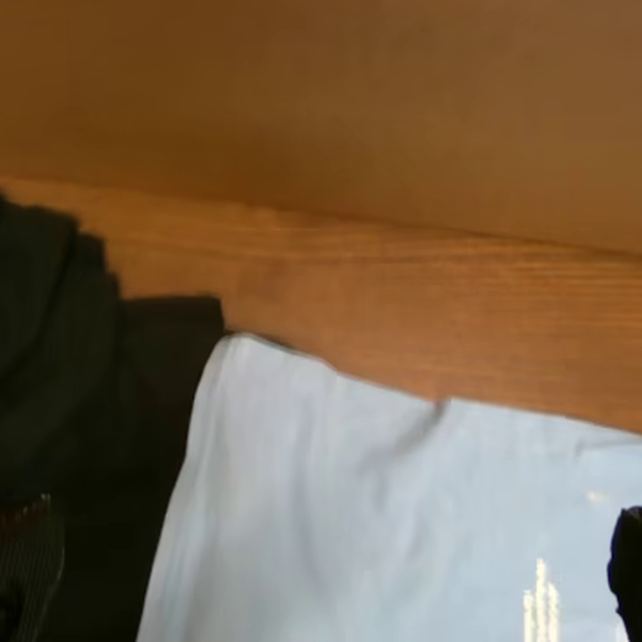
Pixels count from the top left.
shirt position in the image = column 391, row 519
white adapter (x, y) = not visible
